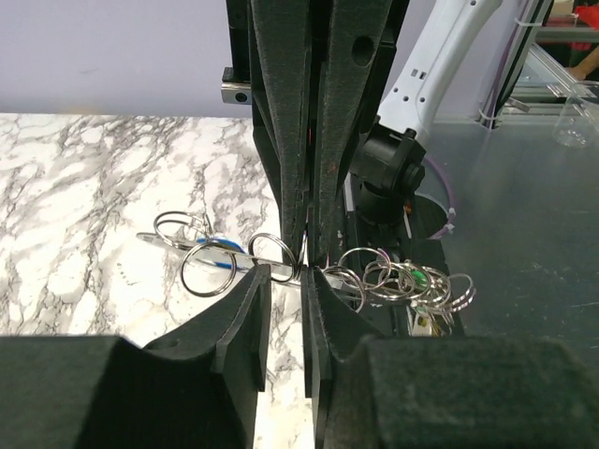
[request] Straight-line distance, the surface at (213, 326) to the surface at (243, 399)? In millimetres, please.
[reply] The distance is about 20 millimetres.
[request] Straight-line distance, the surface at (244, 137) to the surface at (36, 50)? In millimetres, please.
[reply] The distance is about 415 millimetres.
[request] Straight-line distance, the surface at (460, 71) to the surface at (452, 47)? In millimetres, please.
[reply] The distance is about 316 millimetres.
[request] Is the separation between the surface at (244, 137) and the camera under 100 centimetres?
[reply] yep
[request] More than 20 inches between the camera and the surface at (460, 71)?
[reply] yep
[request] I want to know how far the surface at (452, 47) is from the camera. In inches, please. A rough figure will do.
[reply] About 16 inches.
